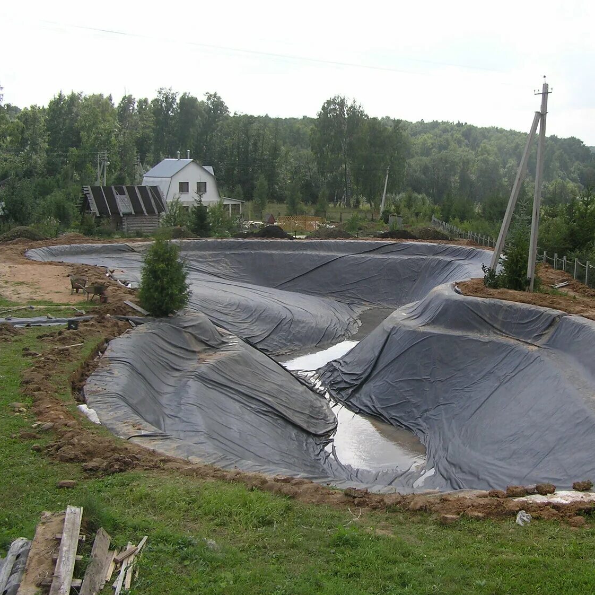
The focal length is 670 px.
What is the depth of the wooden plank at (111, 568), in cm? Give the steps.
Opposite edges: (113, 550), (106, 582)
Physical size ≈ 27.0 cm
Apparent size = √((113 − 106)² + (582 − 550)²) = 33 px
Depth = focal length × physical size ÷ apparent size = 670 × 27.0 ÷ 33 = 548.2 cm
